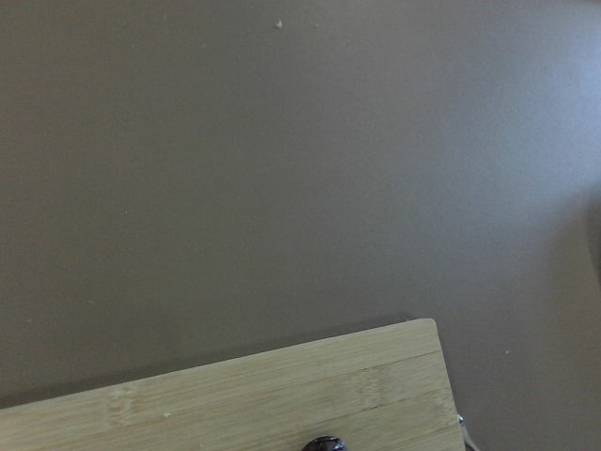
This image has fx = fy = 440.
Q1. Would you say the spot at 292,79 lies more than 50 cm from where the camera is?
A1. No.

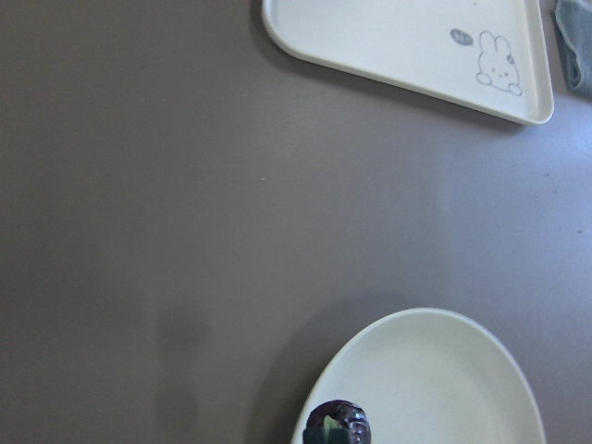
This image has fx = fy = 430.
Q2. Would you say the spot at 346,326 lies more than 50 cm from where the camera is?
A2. No.

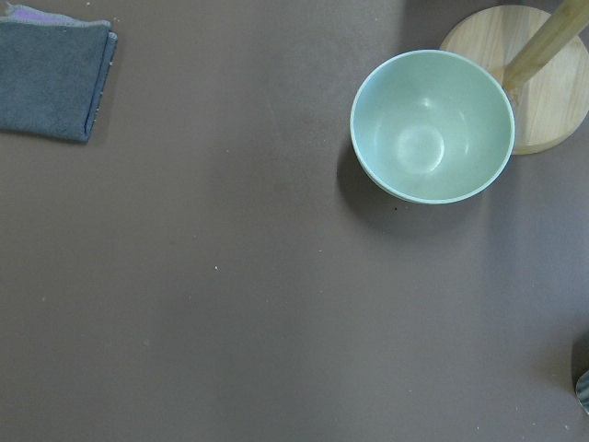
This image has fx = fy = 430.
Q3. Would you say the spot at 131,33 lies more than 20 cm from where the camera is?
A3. Yes.

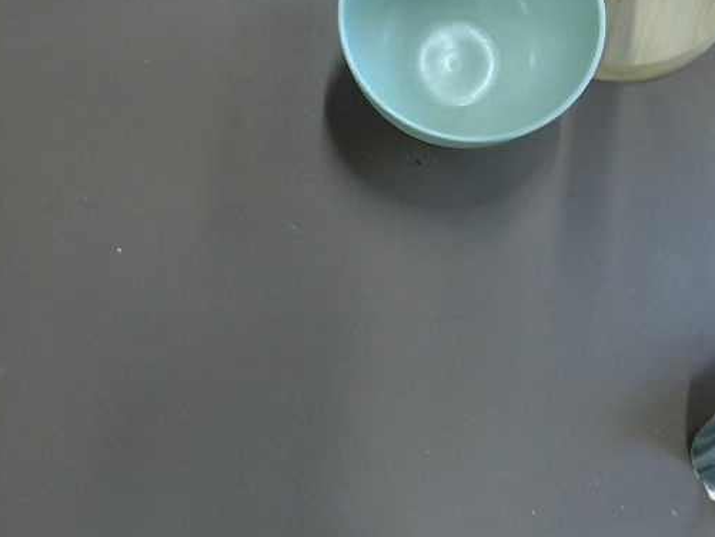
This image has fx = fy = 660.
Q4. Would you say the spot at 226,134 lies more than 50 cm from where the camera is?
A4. No.

